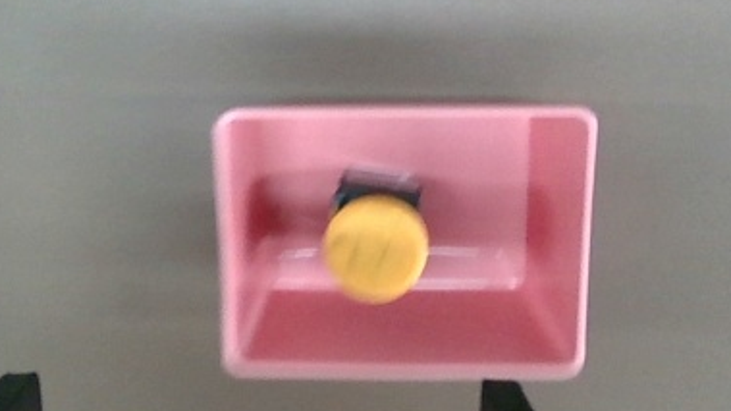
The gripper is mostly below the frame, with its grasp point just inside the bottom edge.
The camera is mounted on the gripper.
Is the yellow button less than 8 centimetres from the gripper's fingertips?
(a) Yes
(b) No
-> (b)
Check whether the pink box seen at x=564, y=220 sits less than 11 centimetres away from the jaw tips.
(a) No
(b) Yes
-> (a)
